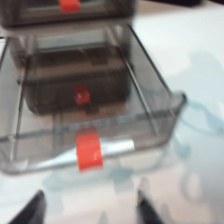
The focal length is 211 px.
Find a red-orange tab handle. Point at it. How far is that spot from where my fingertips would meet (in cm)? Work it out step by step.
Where the fingertips would meet: at (91, 197), depth ≈ 9.5 cm
Red-orange tab handle: at (89, 151), depth ≈ 12.7 cm
Ahead = object depth - fingertip depth = 12.7 - 9.5 = 3.2 cm
Right of the fingertips ≈ -0.4 cm
Down from the fingertips ≈ -1.5 cm
Total distance = √(ahead² + right² + down²) = √(3.2² + (-0.4)² + (-1.5)²) = 3.6 cm
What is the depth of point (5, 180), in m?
0.204
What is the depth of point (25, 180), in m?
0.203
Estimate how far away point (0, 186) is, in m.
0.199
